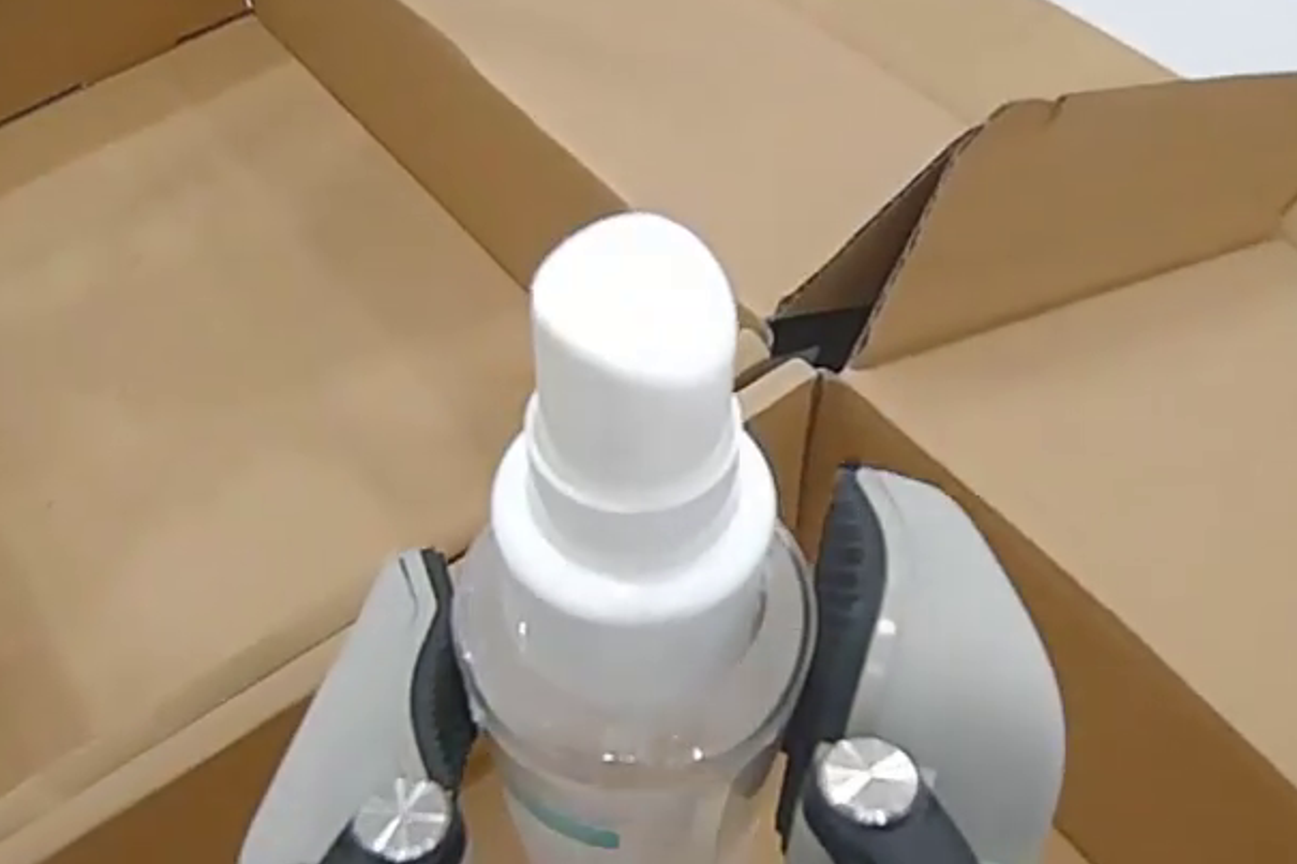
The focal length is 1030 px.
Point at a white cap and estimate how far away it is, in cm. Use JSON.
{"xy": [633, 500], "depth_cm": 8.6}
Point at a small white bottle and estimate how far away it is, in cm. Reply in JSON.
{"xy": [633, 586], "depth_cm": 9.2}
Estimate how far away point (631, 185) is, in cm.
25.0
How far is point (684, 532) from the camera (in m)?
0.09
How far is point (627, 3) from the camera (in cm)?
35.5
